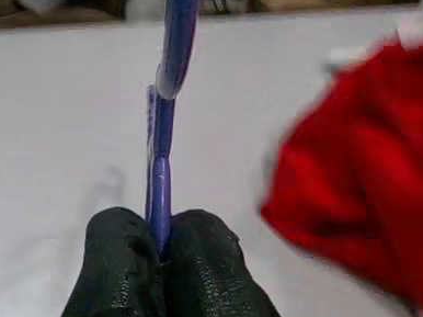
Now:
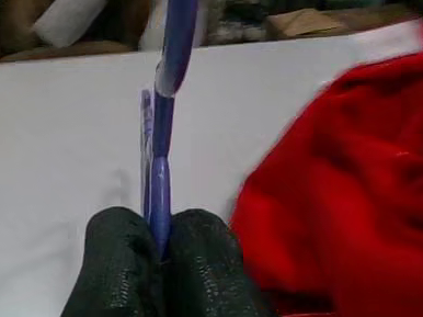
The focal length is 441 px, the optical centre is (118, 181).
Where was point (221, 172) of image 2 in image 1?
[252, 134]
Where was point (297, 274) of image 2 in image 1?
[343, 211]
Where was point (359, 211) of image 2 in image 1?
[403, 158]
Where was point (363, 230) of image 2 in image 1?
[407, 172]
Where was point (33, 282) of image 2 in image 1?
hidden
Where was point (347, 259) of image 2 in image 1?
[396, 194]
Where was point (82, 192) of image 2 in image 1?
[131, 151]
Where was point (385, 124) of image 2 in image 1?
[419, 91]
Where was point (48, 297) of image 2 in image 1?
hidden
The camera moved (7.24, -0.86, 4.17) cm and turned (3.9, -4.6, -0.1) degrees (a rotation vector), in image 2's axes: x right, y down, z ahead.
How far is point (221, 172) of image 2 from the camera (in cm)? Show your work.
Match in image 1: (252, 134)
Lens distortion: small
With the camera's turn undone = (252, 134) rotated by (-3.9, 4.6, 0.1) degrees = (291, 164)
Parallax in x = 291 − 221 = 70 px
Pixels from centre = 291 − 118 = 173 px
Depth = (focal length × move right − pixels from centre × move ahead) ÷ parallax = (441 × 7.24 − 173 × 4.17) ÷ 70 = (3192.84 − 721.41) ÷ 70 = 2471.43 ÷ 70 = 35.3 cm
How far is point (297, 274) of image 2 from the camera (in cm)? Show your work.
Match in image 1: (343, 211)
Lens distortion: small
With the camera's turn undone = (343, 211) rotated by (-3.9, 4.6, 0.1) degrees = (391, 244)
Parallax in x = 391 − 297 = 94 px
Pixels from centre = 391 − 118 = 273 px
Depth = (focal length × move right − pixels from centre × move ahead) ÷ parallax = (441 × 7.24 − 273 × 4.17) ÷ 94 = (3192.84 − 1138.41) ÷ 94 = 2054.43 ÷ 94 = 21.9 cm
